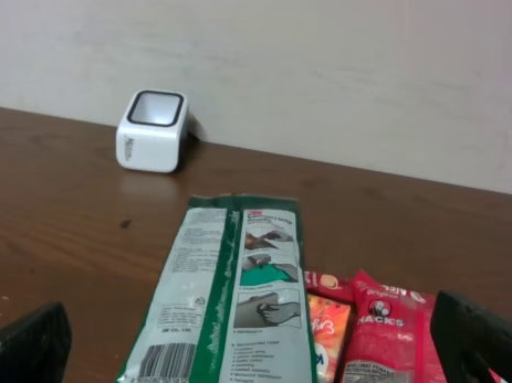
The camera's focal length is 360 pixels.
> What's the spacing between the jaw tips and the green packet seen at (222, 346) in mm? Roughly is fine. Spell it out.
One hundred seventy-six millimetres.
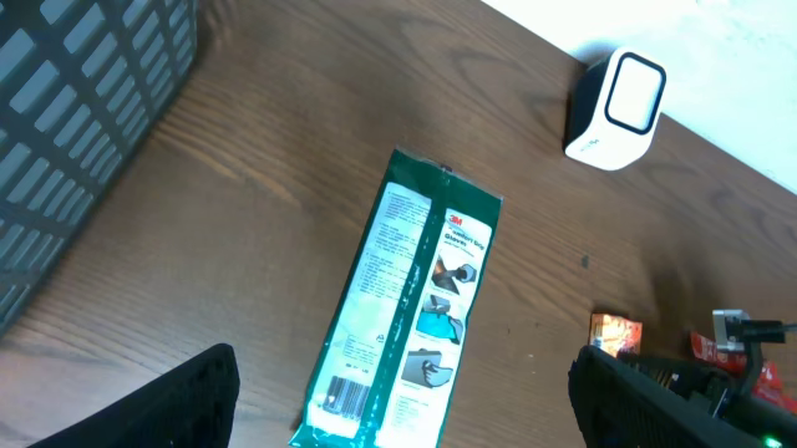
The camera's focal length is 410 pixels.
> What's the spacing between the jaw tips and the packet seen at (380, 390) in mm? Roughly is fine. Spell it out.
Three hundred millimetres.
